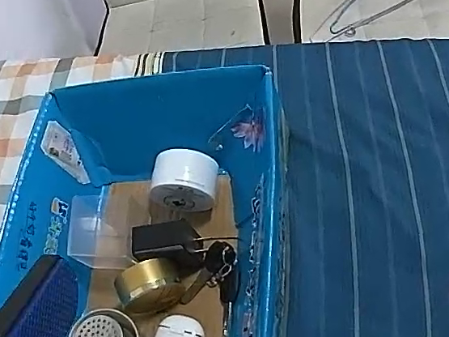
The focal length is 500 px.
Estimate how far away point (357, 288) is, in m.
0.443
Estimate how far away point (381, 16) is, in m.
1.052
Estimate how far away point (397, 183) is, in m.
0.499
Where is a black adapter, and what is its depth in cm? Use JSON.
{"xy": [163, 239], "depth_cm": 45.1}
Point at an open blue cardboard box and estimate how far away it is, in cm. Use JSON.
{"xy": [268, 219], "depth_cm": 38.6}
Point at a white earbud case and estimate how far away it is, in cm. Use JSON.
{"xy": [176, 334], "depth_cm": 42.0}
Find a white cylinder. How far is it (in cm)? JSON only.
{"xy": [184, 181], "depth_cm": 46.5}
